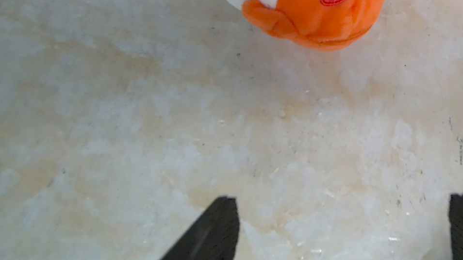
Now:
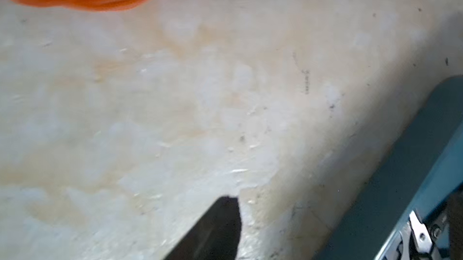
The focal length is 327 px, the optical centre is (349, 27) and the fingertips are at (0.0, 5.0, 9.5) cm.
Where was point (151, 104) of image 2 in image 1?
[323, 149]
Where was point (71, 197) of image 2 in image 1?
[246, 233]
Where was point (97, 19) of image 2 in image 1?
[291, 60]
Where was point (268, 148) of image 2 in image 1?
[422, 219]
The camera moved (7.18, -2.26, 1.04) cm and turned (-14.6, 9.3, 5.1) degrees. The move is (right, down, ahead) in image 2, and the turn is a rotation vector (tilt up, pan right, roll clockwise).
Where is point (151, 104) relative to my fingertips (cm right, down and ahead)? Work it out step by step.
Match in image 1: (323, 149)
Lens distortion: small
With the camera's turn undone = (323, 149) rotated by (14.6, -9.3, -5.1) degrees = (278, 66)
Shift in x = 278 - 151 = 127 px
Pixels from centre = 278 - 349 = -71 px
Depth = (focal length * move right - pixels from centre * move ahead) / shift = (327 * 7.18 - (-71) * 1.04) / 127 = (2347.86 - (-73.84)) / 127 = 2421.7 / 127 = 19.1 cm
Right of the camera ≈ -11.5 cm
Down from the camera ≈ 4.2 cm
From the fingertips = (right, down, depth) - fingertips = (-11.5, 4.2, 19.1) - (0.0, 5.0, 9.5) = (-11.5, -0.8, 9.6) cm
Would the fingertips close on that exact spot? no
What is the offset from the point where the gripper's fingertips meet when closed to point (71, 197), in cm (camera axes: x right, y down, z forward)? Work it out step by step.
Match in image 1: (246, 233)
Lens distortion: small
With the camera's turn undone = (246, 233) rotated by (14.6, -9.3, -5.1) degrees = (215, 149)
Shift in x = 215 - 71 = 144 px
Pixels from centre = 215 - 349 = -134 px
Depth = (focal length * move right - pixels from centre * move ahead) / shift = (327 * 7.18 - (-134) * 1.04) / 144 = (2347.86 - (-139.36)) / 144 = 2487.22 / 144 = 17.3 cm
Right of the camera ≈ -14.7 cm
Down from the camera ≈ 8.4 cm
From the fingertips = (right, down, depth) - fingertips = (-14.7, 8.4, 17.3) - (0.0, 5.0, 9.5) = (-14.7, 3.4, 7.8) cm
Would the fingertips close on that exact spot? no
